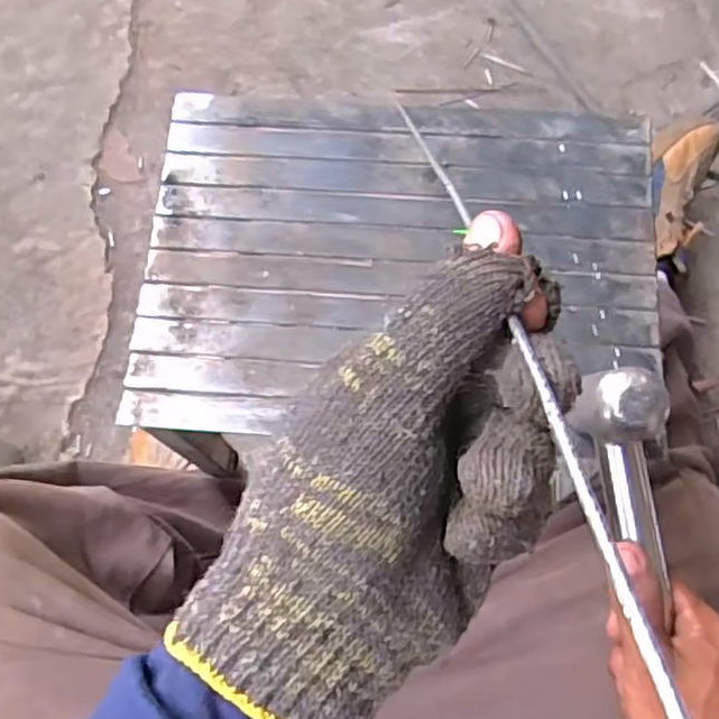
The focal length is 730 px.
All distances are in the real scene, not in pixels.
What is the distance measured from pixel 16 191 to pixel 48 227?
79 mm

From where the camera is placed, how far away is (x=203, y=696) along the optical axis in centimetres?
19.1

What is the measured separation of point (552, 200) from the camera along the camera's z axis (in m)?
0.51

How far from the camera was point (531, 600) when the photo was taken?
17.36 inches

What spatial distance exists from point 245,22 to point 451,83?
31.9 cm

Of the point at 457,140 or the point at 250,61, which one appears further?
the point at 250,61

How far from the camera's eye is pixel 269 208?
0.53 metres

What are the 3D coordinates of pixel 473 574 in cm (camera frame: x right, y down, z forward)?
(3.6, 6.7, 22.3)

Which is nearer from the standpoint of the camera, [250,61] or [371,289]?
[371,289]

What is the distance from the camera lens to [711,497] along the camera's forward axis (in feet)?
1.80

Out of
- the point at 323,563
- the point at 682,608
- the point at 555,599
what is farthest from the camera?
the point at 555,599

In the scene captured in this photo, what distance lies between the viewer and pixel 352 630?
0.20 meters

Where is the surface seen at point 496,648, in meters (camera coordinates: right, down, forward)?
(0.080, 0.169, 0.418)

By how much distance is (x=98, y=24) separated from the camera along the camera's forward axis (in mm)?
1100

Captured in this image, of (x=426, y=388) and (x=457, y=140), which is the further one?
(x=457, y=140)

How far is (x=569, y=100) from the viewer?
39.34 inches

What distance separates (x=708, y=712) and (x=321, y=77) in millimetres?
932

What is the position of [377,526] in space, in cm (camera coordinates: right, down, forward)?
(0.5, 4.4, 18.8)

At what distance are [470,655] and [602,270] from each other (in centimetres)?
26.3

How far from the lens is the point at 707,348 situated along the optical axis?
0.88 meters

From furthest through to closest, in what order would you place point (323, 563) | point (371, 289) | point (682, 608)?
point (371, 289), point (682, 608), point (323, 563)

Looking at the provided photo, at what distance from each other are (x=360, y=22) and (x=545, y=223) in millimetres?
699

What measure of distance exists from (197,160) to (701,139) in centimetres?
58.6
